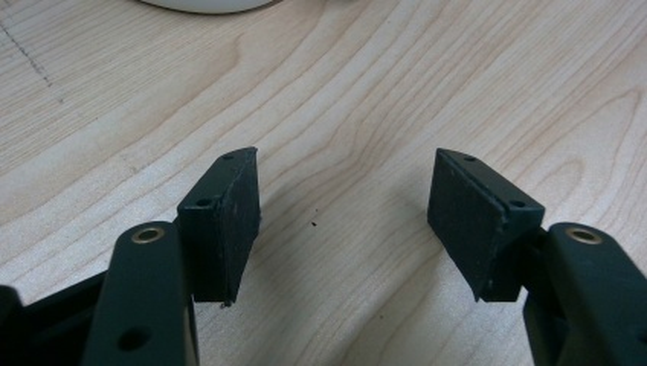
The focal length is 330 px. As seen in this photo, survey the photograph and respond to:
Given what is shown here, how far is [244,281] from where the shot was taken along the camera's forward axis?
0.10 meters

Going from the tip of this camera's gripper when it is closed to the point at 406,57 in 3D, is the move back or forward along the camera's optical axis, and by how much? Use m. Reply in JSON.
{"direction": "forward", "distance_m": 0.029}

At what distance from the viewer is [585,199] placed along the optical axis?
0.11 m

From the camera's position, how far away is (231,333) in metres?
0.09

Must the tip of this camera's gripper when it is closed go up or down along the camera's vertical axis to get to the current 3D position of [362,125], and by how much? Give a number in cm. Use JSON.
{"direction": "up", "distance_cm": 2.4}

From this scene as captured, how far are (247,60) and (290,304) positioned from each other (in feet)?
0.33

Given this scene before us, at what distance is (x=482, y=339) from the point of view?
92mm

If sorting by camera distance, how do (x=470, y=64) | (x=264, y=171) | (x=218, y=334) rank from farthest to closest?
(x=470, y=64)
(x=264, y=171)
(x=218, y=334)

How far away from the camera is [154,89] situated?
0.13 metres

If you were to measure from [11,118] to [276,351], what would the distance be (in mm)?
130

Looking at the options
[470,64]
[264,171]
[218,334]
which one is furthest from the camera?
[470,64]

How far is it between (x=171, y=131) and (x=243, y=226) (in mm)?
61

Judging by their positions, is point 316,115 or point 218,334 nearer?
point 218,334

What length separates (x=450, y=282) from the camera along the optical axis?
0.10m

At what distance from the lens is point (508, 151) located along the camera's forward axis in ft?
0.40

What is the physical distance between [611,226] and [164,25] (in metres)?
0.19

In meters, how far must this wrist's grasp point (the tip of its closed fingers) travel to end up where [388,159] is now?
0.02

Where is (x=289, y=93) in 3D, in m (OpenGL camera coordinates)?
(-0.014, 0.035, -0.131)

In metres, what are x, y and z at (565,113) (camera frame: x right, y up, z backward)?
(0.095, 0.027, -0.129)

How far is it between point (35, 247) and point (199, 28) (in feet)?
0.35

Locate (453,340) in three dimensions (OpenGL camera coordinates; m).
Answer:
(0.036, -0.044, -0.092)

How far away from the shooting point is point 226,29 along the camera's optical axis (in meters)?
0.15

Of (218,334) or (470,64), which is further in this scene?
(470,64)

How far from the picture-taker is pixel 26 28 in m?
0.14

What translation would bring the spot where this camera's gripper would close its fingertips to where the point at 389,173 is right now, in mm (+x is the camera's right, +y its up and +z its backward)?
(13, 6, -4)

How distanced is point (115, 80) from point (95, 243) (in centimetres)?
6.9

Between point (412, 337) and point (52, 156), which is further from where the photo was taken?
point (52, 156)
